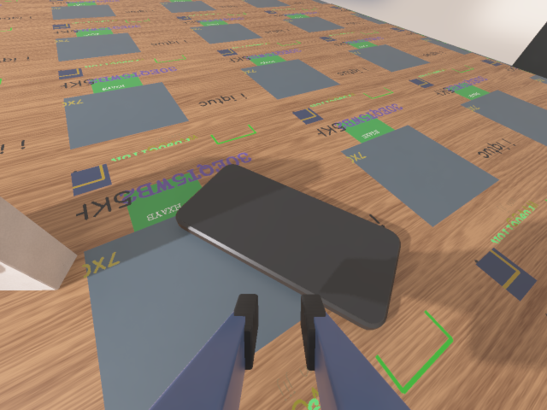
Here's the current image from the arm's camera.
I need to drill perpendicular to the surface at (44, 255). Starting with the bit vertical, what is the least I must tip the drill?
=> 90°
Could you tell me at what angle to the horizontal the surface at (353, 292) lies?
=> 0°
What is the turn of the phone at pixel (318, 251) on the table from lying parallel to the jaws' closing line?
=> 28°
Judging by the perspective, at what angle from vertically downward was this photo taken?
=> 39°
